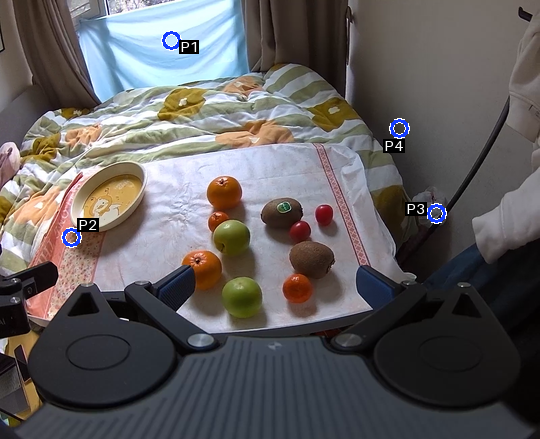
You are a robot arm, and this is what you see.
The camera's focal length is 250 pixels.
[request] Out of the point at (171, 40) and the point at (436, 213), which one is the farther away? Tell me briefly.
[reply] The point at (171, 40).
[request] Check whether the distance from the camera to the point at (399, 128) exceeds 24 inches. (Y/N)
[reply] Y
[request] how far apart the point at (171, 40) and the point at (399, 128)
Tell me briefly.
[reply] Just about 56.9 inches.
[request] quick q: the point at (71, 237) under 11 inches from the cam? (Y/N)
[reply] N
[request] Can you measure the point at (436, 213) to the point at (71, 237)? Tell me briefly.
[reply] Just about 41.4 inches.
